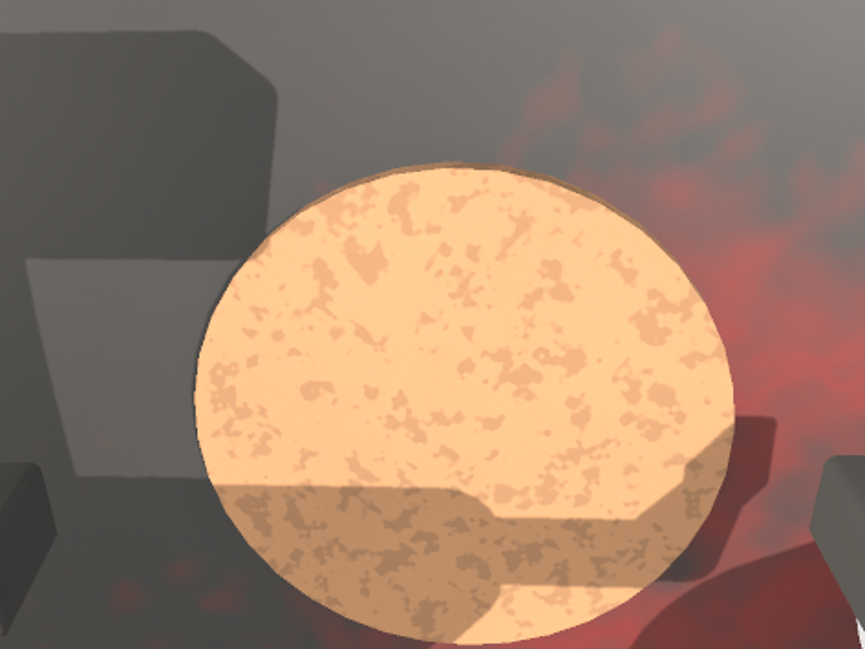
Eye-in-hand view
the coaster at 465,403 horizontal offset from tool tip: right: 0.6 centimeters
Hand cam up/down from the gripper's centerline for the point at 697,631: down
Hand cam up/down from the gripper's centerline for the point at 33,41: up
left/right shift for the point at 33,41: left: 5.7 centimeters
tool tip to the coaster at 465,403 along axis: 2.4 centimeters
the point at 697,631 lateral offset from jaws: right: 4.9 centimeters
